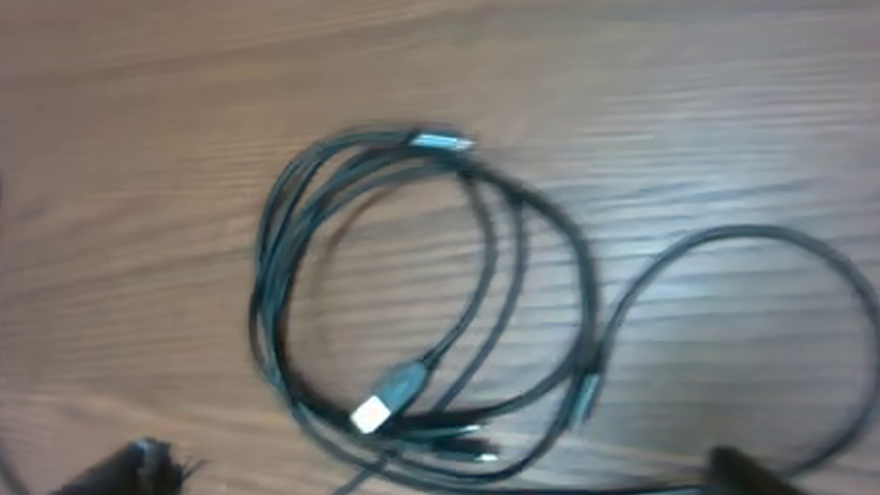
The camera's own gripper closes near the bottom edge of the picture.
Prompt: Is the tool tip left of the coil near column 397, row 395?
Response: No

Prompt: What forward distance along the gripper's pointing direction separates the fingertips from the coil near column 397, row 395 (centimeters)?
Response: 19.9 cm

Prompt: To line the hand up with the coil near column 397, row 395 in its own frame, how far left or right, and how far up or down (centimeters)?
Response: 2.8 cm to the left, 14.2 cm down

